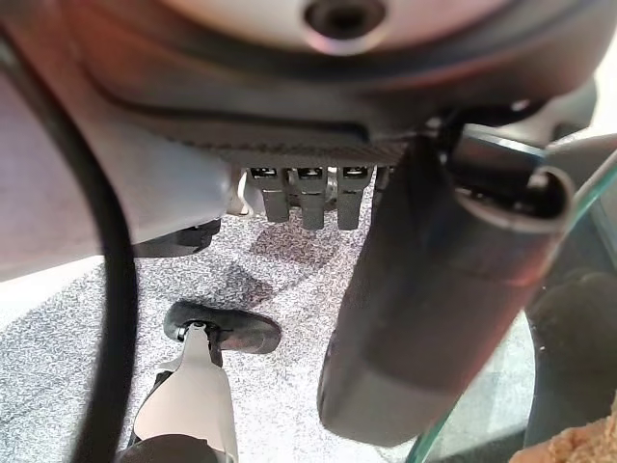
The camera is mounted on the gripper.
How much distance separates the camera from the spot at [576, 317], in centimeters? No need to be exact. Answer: It's roughly 23 cm from the lens.
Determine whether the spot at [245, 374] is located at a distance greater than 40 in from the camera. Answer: No
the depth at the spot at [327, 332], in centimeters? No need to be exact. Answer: It's 60 cm away.
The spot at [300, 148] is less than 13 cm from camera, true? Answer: Yes
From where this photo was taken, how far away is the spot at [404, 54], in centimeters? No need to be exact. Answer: Close to 5 cm.
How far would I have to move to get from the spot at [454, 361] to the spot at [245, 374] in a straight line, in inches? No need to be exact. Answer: 24 in
